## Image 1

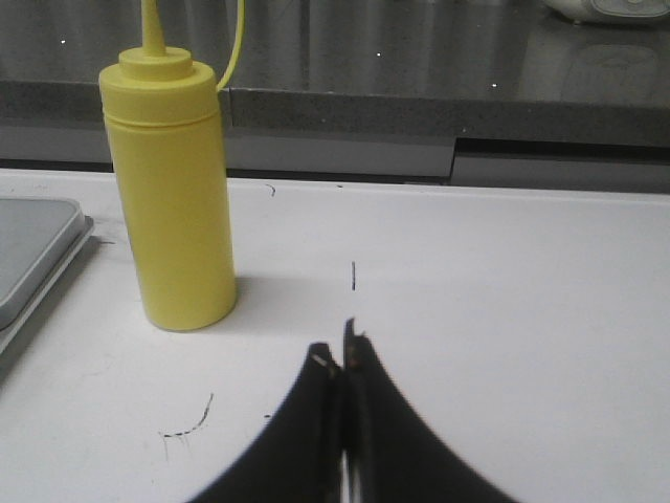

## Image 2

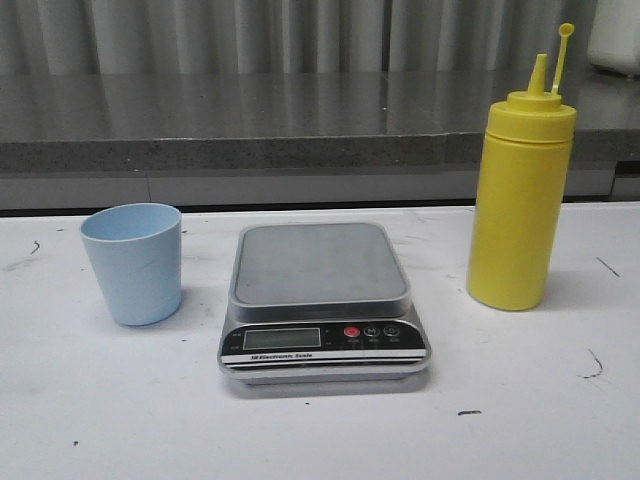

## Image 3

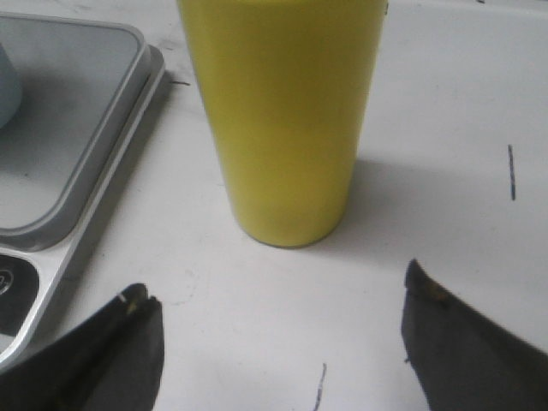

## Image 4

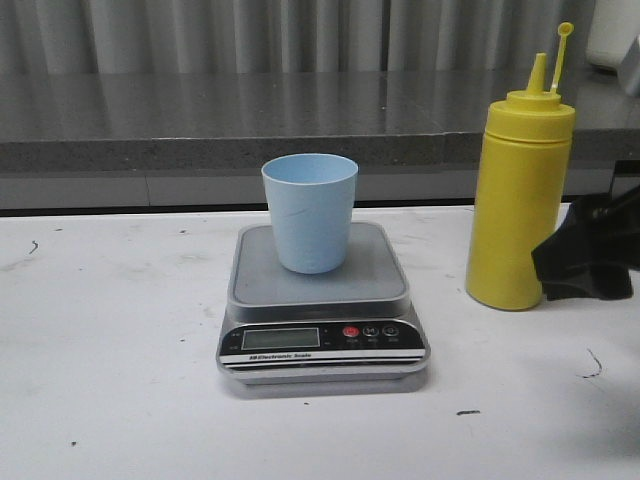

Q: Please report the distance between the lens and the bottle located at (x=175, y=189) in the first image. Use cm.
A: It's 28.8 cm away.
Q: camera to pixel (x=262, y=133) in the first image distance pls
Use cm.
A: About 51.7 cm.
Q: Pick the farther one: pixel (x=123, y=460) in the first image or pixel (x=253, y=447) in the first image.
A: That's pixel (x=123, y=460) in the first image.
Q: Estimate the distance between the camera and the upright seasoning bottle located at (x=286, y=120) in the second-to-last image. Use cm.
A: That's 13.6 cm.
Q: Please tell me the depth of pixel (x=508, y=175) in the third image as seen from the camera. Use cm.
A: Approximately 23.4 cm.
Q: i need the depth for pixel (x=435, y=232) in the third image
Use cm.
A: About 21.7 cm.
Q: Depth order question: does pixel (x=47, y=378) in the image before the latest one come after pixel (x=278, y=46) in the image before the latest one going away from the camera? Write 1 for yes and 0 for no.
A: 0
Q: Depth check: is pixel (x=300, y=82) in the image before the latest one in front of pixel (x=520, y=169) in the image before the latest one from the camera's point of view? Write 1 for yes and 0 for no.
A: 1
